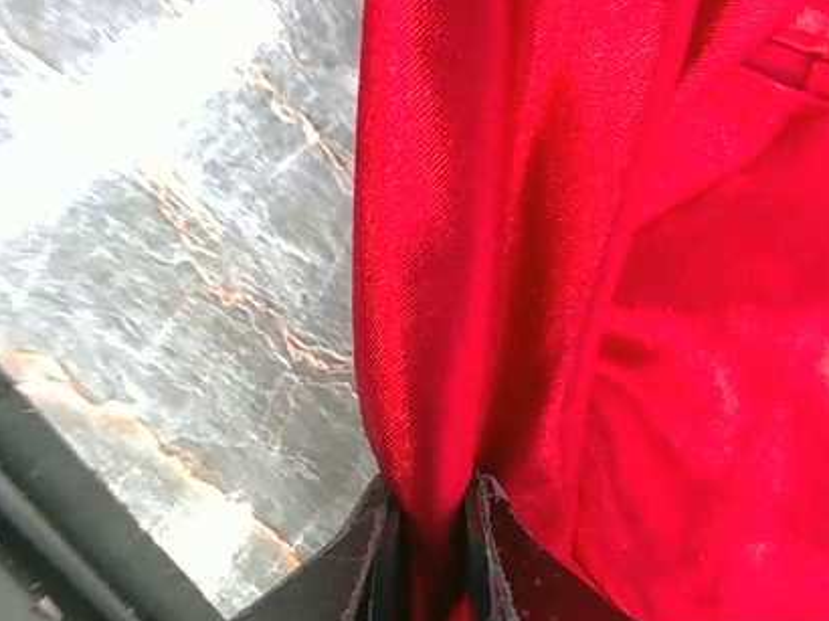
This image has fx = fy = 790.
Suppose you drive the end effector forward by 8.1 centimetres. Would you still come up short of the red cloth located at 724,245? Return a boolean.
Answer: False
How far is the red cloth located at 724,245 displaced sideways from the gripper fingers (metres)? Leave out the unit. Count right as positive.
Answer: +0.056
